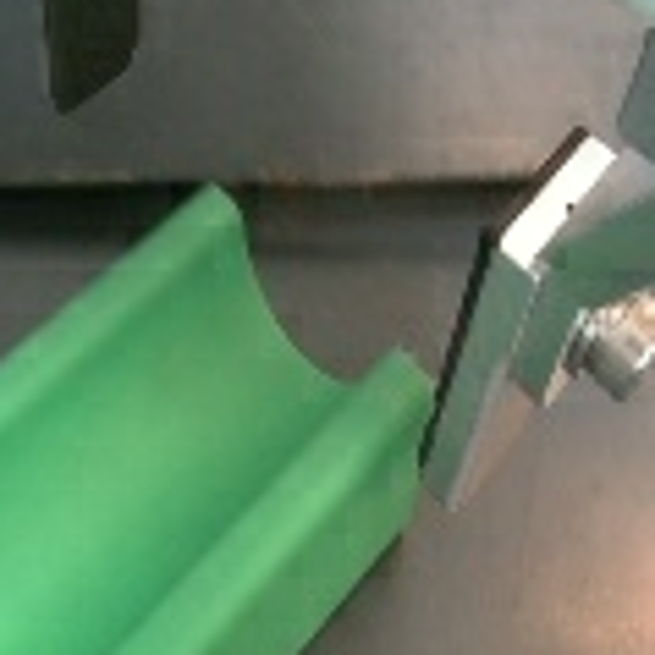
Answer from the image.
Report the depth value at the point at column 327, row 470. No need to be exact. roughly 14 cm
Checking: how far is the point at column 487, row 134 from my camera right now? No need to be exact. roughly 22 cm
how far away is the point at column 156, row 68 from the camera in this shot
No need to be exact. roughly 21 cm
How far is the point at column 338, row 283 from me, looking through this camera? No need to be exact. roughly 21 cm
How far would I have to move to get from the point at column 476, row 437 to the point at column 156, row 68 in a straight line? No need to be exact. roughly 12 cm
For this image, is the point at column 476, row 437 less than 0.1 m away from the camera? no
